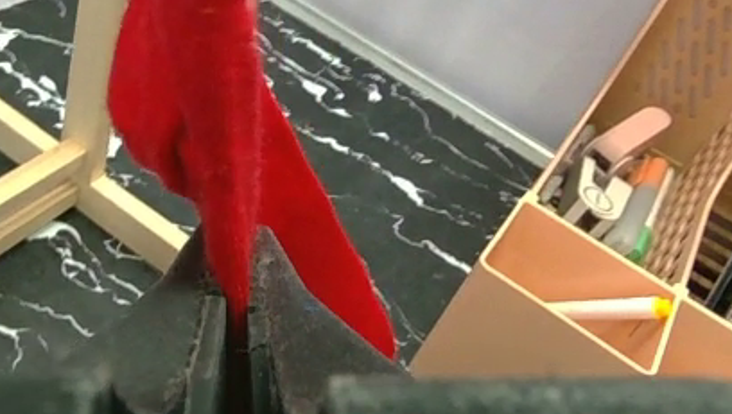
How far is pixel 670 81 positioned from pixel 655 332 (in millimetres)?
286

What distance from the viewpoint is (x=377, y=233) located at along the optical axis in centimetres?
48.6

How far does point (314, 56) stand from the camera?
0.607 m

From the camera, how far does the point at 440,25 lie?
0.674 meters

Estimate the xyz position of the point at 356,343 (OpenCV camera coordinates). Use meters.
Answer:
(-0.002, 0.015, 0.091)

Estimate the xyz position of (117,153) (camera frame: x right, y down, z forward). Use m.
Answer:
(-0.150, -0.032, 0.452)

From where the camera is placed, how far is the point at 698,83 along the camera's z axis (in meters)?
0.592

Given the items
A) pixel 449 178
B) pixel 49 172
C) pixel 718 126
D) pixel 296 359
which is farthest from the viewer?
pixel 718 126

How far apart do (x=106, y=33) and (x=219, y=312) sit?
278 millimetres

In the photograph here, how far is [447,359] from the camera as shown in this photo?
401 millimetres

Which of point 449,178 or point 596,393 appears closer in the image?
point 596,393

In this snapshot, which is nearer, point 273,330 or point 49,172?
point 273,330

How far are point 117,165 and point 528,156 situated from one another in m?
0.311

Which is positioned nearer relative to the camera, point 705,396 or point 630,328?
point 705,396

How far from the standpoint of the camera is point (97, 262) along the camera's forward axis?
392mm

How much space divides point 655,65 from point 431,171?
19.2 cm

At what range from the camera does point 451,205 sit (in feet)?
1.742

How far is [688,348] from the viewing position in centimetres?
39.7

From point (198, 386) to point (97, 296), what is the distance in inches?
12.89

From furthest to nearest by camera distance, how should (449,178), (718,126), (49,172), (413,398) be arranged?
(718,126) > (449,178) > (49,172) > (413,398)

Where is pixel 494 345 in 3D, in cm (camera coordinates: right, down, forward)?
(5.8, 6.4, 38.1)

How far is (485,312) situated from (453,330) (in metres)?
0.023

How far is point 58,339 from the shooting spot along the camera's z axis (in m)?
0.354
